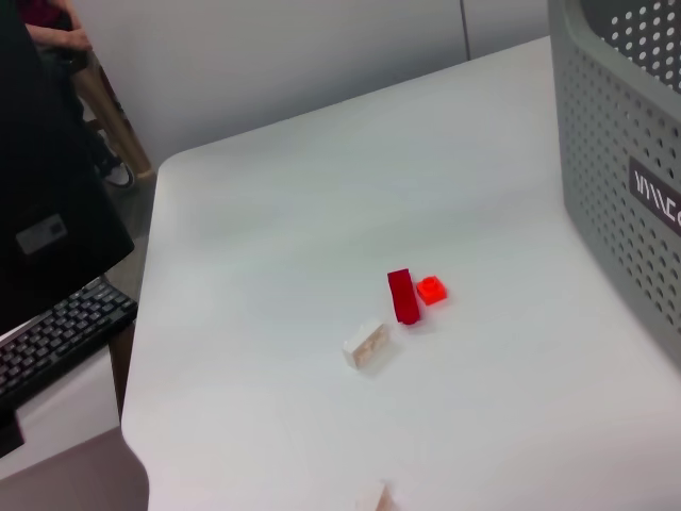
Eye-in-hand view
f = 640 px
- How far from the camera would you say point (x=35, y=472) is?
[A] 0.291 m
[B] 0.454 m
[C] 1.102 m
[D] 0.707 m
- [D]
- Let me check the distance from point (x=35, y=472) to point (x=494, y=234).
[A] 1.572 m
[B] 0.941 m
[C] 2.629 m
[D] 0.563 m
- [D]
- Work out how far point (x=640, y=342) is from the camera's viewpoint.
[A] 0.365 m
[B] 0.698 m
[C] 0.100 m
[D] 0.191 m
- [A]
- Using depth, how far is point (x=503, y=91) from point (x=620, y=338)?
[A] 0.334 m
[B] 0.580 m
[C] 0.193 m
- [A]
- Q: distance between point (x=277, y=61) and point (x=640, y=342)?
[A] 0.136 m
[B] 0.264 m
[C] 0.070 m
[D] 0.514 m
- [D]
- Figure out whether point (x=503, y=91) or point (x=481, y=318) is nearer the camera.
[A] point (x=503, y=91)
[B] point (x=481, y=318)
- [B]
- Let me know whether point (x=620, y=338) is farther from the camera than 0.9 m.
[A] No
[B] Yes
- [A]
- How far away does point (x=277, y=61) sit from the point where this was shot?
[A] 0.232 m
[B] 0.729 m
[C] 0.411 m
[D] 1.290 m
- [B]
